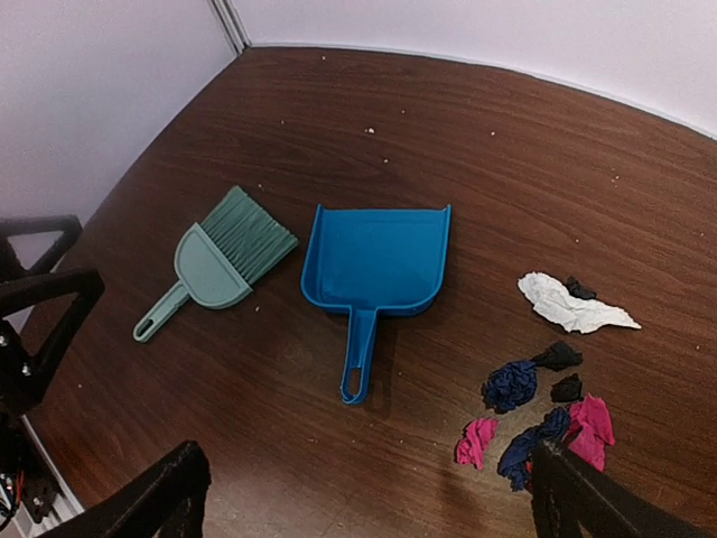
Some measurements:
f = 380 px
dist the white scrap near <574, 306> to point <608, 19> ... 35 centimeters
sensor-to-white scrap near <574, 306> distance ... 27 centimeters
d(the dustpan handle near <359, 359>, point <612, 367>) ... 20 centimeters
sensor-to-dustpan handle near <359, 359> distance ... 28 centimeters
measured depth of point <344, 383> ... 28 centimeters
point <608, 19>/point <645, 444> farther from lens ... point <608, 19>
camera-nearest of point <469, 233> and point <612, 367> ... point <612, 367>
